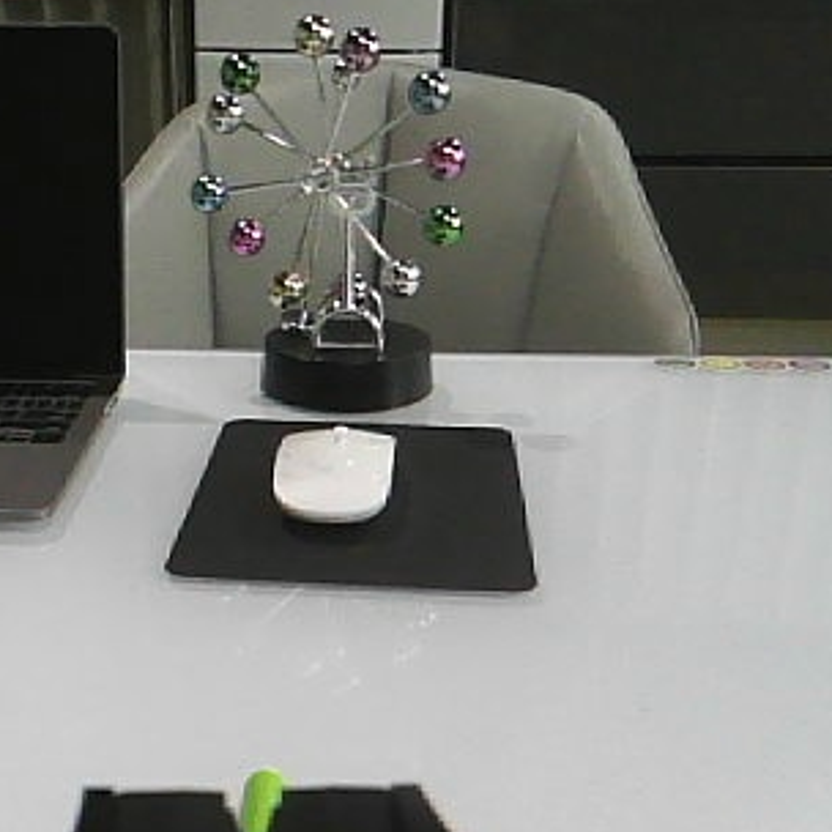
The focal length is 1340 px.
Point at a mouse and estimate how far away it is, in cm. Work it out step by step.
Position in the image: (332, 474)
Edge pixels: (275, 473), (392, 473)
Apparent size = 392 - 275 = 117 px
Actual size ~ 5.7 cm
Distance = focal length * actual size / apparent size = 1340 * 5.7 / 117 = 65.3 cm
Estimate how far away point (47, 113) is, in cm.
78.9
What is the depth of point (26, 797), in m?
0.450
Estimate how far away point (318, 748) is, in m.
0.476
